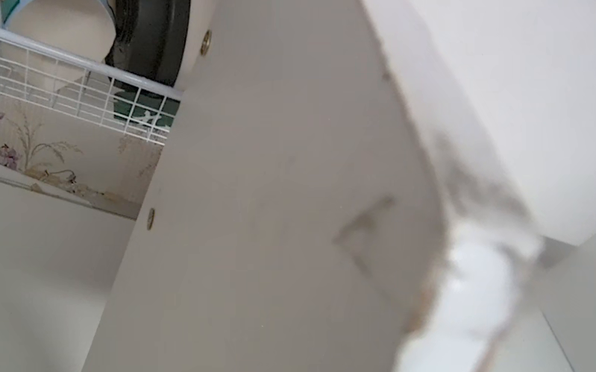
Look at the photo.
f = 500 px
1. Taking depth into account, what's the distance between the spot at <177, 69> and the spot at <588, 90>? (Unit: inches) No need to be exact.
approx. 6 inches
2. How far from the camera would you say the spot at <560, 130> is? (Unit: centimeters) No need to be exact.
approx. 19 centimeters
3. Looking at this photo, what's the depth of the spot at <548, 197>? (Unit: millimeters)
approx. 218 millimeters
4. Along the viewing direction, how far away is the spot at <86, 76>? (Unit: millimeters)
approx. 230 millimeters
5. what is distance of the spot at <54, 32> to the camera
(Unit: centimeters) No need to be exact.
approx. 21 centimeters
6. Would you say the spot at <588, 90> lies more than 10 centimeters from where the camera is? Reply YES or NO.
YES
